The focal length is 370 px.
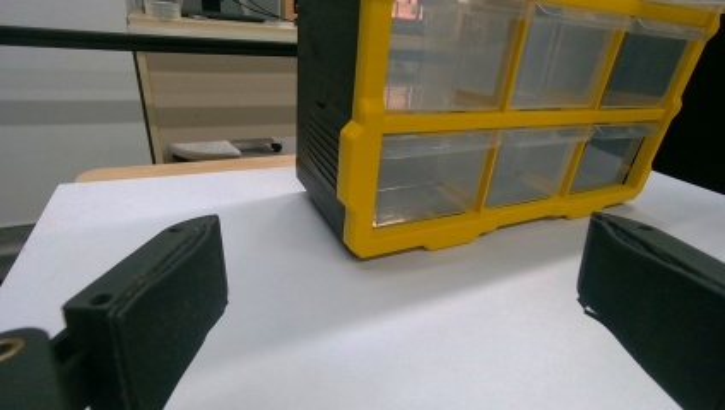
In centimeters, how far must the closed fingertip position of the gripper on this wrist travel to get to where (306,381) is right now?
13.2

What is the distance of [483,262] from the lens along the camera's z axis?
322 mm

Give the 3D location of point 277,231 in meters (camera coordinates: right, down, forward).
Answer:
(-0.078, 0.024, 0.339)

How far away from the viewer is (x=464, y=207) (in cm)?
34.7

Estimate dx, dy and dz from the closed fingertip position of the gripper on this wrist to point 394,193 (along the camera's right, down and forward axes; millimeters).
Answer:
(16, -17, 194)

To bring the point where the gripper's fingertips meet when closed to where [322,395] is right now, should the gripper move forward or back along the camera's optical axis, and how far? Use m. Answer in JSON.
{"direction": "forward", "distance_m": 0.083}

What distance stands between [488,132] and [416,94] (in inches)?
2.96

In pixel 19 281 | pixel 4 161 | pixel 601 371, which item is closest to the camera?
pixel 601 371

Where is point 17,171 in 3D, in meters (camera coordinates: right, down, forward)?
(-1.150, -0.112, 1.228)

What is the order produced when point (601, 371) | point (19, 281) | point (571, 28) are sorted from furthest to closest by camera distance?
point (571, 28), point (19, 281), point (601, 371)

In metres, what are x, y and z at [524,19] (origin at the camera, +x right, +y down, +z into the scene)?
(0.121, -0.139, 0.276)

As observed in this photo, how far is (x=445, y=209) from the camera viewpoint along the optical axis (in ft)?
1.11

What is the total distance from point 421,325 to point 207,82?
1.39m

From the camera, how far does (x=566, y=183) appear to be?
0.39 m

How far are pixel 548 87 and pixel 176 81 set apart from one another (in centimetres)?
134.2

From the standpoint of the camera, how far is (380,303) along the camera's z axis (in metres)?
0.26

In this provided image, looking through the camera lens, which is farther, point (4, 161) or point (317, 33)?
point (4, 161)

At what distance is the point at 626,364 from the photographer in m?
0.23

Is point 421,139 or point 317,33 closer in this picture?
point 421,139

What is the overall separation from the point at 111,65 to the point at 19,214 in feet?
2.02

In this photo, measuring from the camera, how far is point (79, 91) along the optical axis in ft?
4.00

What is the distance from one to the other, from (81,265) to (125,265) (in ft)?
0.88

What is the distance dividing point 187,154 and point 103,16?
53.6 cm

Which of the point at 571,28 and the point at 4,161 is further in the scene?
the point at 4,161

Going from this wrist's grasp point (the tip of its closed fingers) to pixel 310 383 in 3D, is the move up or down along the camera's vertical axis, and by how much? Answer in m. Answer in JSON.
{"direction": "down", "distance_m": 0.090}

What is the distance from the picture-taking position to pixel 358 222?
0.28 meters

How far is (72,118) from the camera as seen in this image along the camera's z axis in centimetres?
123.8
